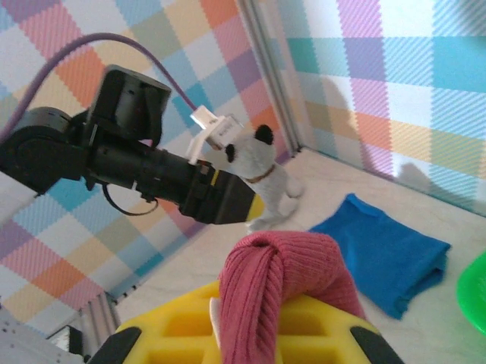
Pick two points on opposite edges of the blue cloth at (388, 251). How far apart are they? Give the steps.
Real span ≈ 22.6 cm
Edge pixels: (343, 202), (424, 289)
Span in pixels = √((424 - 343)² + (289 - 202)²) = 119 px
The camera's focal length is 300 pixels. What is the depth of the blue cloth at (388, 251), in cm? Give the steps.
Distance from the camera = focal length × real span / span in pixels = 300 × 22.6 / 119 = 57.0 cm
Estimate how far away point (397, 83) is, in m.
0.562
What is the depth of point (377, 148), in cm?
71.3
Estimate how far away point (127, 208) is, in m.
0.768
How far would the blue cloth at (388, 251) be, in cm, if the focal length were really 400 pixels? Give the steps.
Distance from the camera = focal length × real span / span in pixels = 400 × 22.6 / 119 = 76.0 cm
